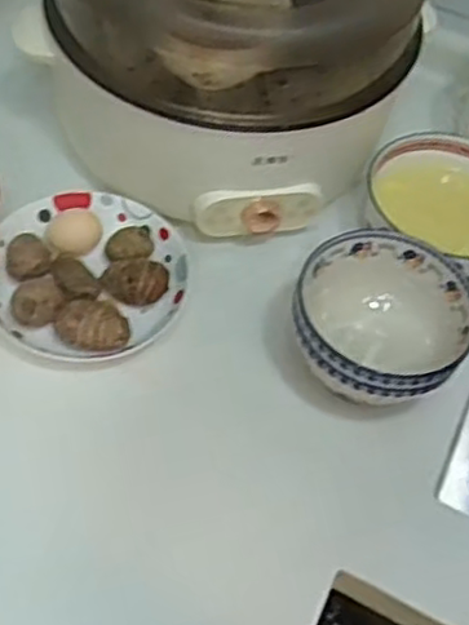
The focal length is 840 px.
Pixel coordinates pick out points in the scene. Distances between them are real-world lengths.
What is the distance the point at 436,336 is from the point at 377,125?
0.771 feet

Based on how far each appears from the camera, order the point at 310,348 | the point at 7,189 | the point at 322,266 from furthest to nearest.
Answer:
the point at 7,189, the point at 322,266, the point at 310,348

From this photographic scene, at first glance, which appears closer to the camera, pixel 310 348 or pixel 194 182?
pixel 310 348

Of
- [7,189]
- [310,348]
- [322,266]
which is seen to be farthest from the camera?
[7,189]

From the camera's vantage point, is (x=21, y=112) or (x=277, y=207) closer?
(x=277, y=207)

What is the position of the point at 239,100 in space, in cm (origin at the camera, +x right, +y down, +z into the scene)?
(0.4, -18.3, 72.1)

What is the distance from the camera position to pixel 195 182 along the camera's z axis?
2.517ft

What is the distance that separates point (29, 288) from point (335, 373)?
0.859 feet

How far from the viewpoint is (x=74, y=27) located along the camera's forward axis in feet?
2.35

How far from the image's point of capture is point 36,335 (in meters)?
0.71

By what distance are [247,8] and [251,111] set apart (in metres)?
0.09

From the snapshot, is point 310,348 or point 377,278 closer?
point 310,348

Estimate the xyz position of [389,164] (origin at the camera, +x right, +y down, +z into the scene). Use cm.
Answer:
(14.7, -14.2, 81.1)

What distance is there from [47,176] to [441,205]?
0.38 metres

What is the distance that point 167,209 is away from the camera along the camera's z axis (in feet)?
2.54

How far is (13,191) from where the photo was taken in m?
0.80

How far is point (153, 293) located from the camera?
72.0 centimetres

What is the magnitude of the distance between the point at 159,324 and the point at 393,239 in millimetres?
211

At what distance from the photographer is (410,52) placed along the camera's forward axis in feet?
2.47

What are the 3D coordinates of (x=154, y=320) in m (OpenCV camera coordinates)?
(-0.070, 0.007, 0.726)

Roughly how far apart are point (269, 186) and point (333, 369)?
0.21 metres

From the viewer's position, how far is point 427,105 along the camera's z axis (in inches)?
37.89

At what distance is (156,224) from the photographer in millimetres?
776
